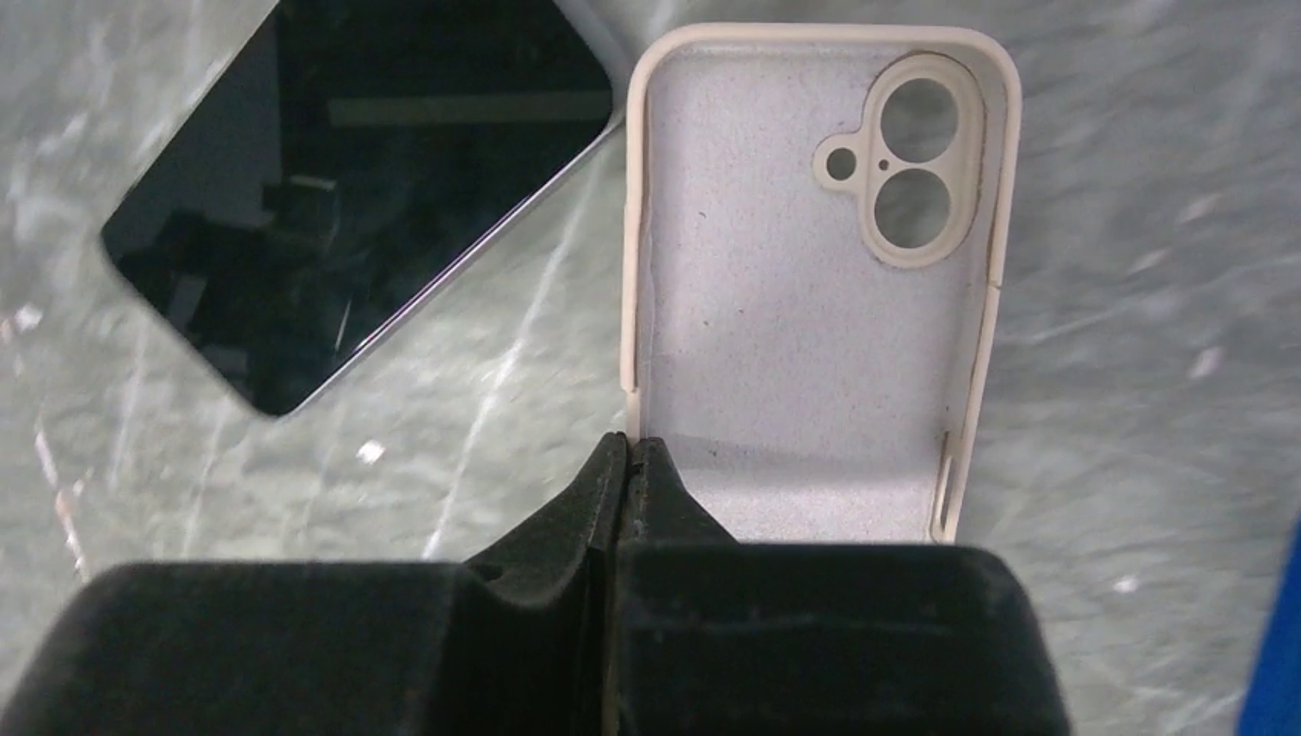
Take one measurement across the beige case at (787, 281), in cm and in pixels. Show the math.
Physical size ≈ 8.1 cm
Edge pixels: (625, 277), (997, 287)
Size in pixels = √((997 - 625)² + (287 - 277)²) = 372 px
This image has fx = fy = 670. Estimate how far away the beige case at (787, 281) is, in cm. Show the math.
Distance = focal length × physical size / size in pixels = 670 × 8.1 / 372 = 14.6 cm
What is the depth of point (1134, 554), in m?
0.183
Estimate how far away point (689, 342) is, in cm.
14.8
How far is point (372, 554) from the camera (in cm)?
21.7
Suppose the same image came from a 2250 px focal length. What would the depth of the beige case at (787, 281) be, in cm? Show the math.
Distance = focal length × physical size / size in pixels = 2250 × 8.1 / 372 = 49.0 cm
